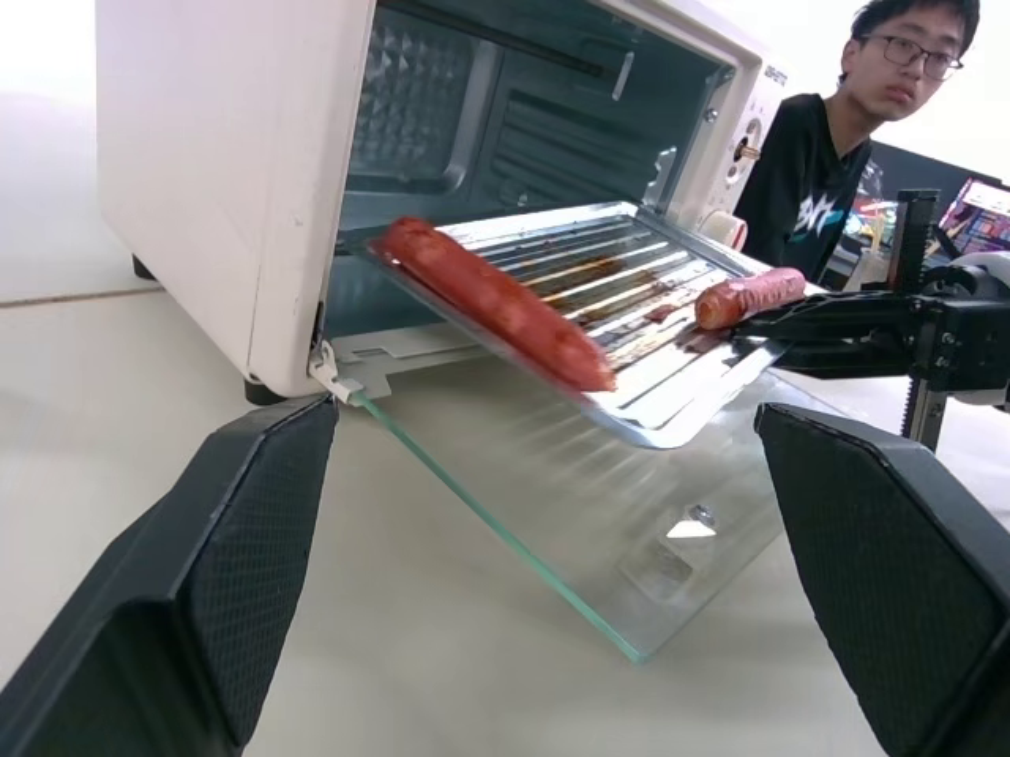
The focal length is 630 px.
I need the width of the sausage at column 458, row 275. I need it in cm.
approximately 2.0cm
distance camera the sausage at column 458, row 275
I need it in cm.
approximately 22.1cm
